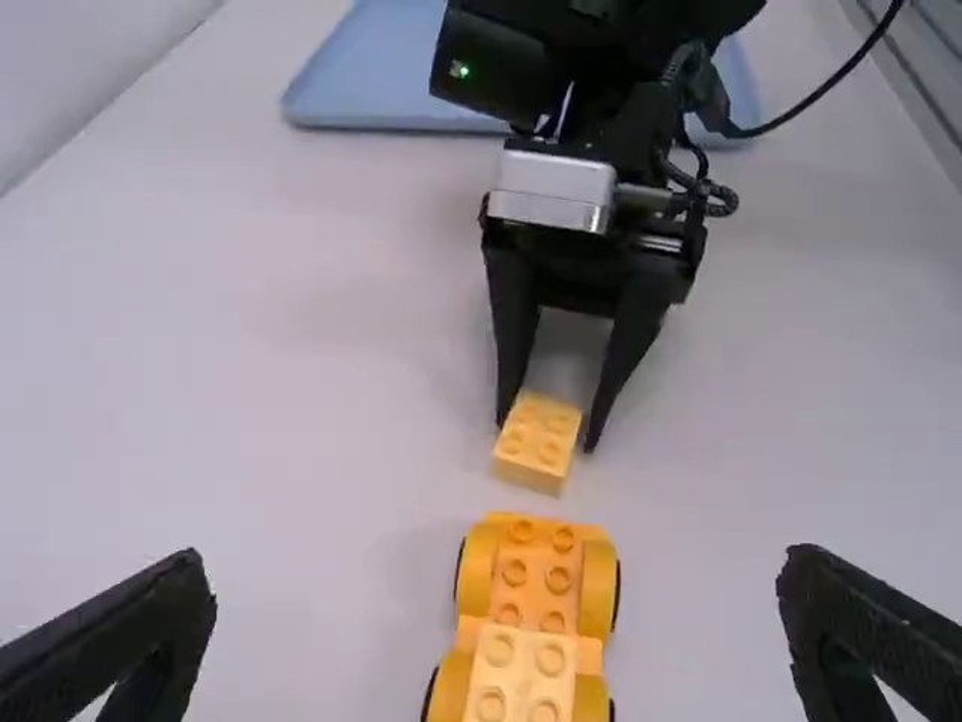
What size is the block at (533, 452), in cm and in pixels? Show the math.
True span ≈ 4.0 cm
Edges: (523, 484), (551, 399)
Span in pixels = √((551 − 523)² + (484 − 399)²) = 89 px
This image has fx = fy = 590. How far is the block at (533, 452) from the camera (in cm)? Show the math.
Depth = focal length × true span / span in pixels = 590 × 4.0 / 89 = 26.5 cm
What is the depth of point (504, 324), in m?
0.258
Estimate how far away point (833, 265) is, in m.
0.353
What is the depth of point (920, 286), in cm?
34.0
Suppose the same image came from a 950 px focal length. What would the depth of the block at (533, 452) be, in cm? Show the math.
Depth = focal length × true span / span in pixels = 950 × 4.0 / 89 = 42.7 cm
